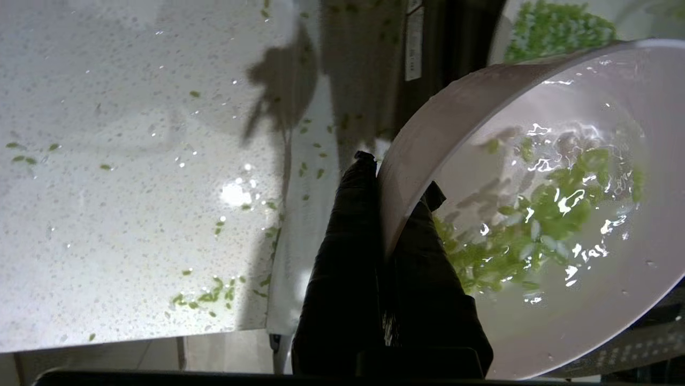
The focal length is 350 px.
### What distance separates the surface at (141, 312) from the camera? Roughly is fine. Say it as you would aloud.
Thirty-seven centimetres.

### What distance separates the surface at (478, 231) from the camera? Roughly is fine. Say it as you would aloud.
Sixteen centimetres.

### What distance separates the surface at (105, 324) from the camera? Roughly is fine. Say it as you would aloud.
Thirty-six centimetres.

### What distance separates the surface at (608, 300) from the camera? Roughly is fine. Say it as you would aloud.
Sixteen centimetres.

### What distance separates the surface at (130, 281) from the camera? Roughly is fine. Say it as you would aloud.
Thirty-six centimetres.

